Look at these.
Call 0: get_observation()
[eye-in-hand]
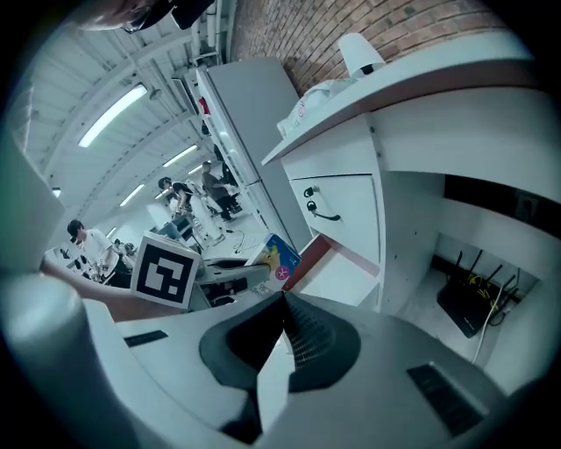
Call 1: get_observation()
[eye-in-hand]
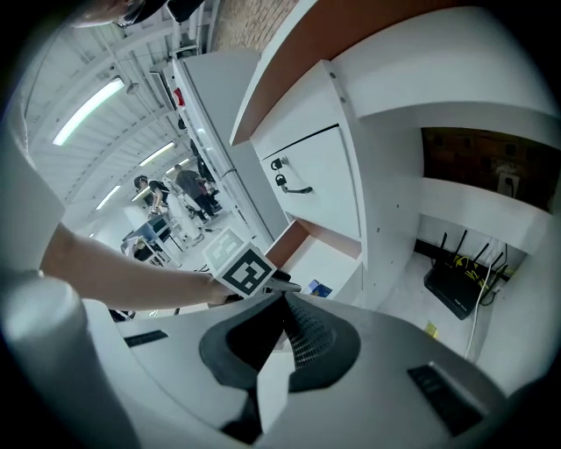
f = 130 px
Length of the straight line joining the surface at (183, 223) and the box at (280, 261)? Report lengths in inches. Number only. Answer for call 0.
98.4
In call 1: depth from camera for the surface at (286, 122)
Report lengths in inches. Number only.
8.0
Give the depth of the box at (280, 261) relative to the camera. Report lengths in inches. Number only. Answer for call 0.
9.5
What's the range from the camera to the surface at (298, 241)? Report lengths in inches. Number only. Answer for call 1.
21.0
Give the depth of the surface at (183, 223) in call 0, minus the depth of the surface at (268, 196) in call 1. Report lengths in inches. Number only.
44.8
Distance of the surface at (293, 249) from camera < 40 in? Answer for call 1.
yes
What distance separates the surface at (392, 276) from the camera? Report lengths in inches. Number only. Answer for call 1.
14.6
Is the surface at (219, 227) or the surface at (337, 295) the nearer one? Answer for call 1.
surface at (337, 295)
